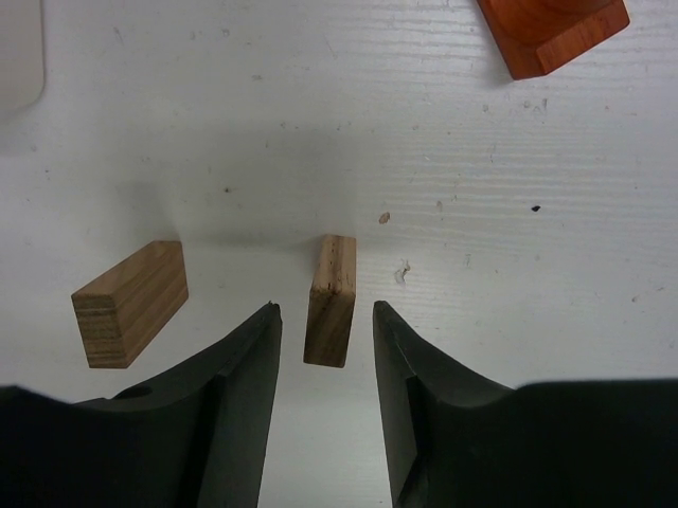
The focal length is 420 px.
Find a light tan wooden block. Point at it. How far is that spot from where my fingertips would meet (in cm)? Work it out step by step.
Where the fingertips would meet: pixel (326, 311), depth ≈ 14.9 cm
Light tan wooden block: pixel (125, 306), depth ≈ 14.7 cm
Ahead = object depth − fingertip depth = 14.7 − 14.9 = -0.2 cm
Right of the fingertips ≈ -7.1 cm
Down from the fingertips ≈ -0.2 cm
Straight-line distance = √(ahead² + right² + down²) = √((-0.2)² + (-7.1)² + (-0.2)²) = 7.1 cm
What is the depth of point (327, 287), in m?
0.141
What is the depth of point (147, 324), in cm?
16.3
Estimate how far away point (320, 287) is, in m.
0.141
